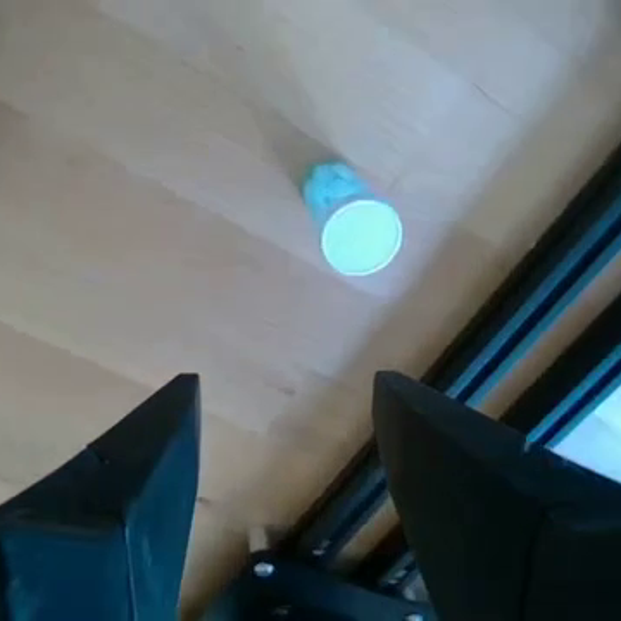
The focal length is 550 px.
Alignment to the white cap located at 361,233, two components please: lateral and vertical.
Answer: 3 cm right and 2 cm up, roughly.
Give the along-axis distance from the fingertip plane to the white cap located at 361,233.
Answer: 8 cm forward.
